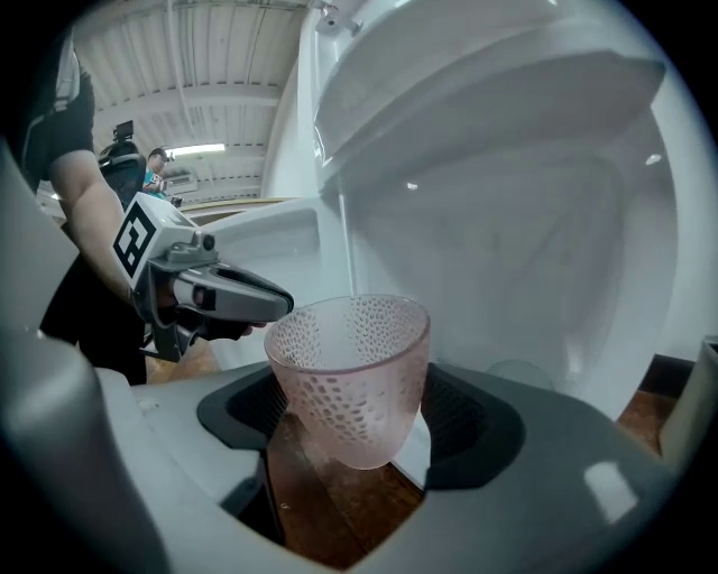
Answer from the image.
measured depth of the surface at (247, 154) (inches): 113.5
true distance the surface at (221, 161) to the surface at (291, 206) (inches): 193.0
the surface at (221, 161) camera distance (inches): 111.9
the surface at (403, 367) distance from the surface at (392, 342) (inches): 1.8
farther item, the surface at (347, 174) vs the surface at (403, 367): surface at (347, 174)
